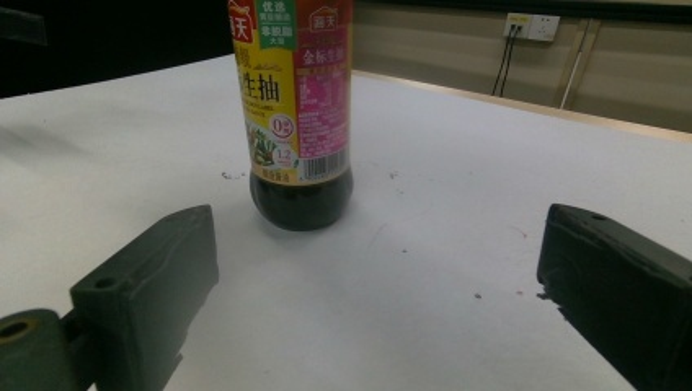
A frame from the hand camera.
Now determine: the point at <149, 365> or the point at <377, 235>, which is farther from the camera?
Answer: point at <377, 235>
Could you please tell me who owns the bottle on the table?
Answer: Sorry, the photo can't tell me that.
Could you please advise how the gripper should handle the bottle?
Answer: Please grip it gently but firmly around its sides and keep it upright.
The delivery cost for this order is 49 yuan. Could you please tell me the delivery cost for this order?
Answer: It is 49 yuan.
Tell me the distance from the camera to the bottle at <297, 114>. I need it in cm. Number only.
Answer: 17.6
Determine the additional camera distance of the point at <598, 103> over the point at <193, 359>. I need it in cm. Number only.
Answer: 110.7
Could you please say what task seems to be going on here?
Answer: The open gripper seems to be approaching a bottle on the table, perhaps to pick it up.
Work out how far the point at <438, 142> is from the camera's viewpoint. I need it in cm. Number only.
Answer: 32.9
